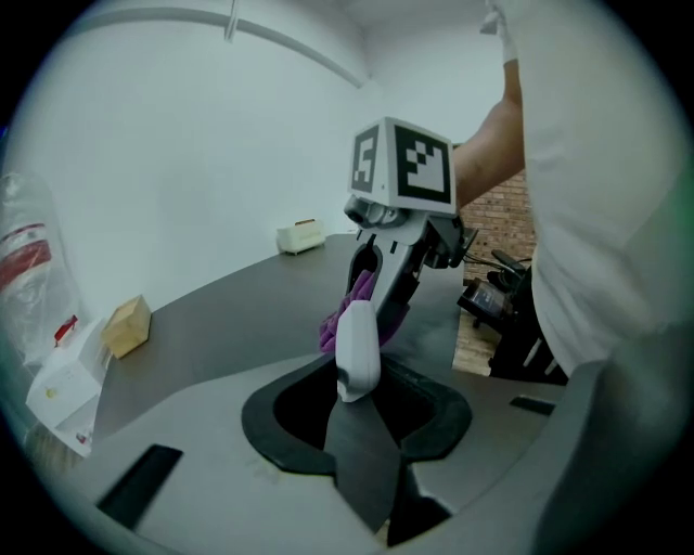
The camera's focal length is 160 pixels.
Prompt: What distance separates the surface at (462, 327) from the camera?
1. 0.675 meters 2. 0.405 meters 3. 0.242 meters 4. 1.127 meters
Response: 4

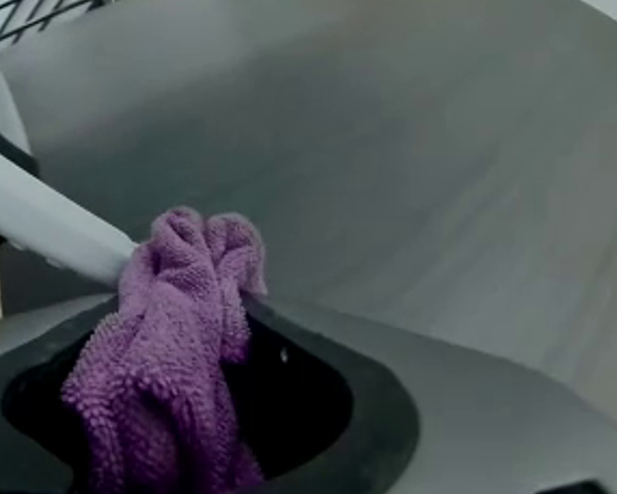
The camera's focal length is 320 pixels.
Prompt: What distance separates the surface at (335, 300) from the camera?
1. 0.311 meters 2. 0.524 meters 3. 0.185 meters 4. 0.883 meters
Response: 3

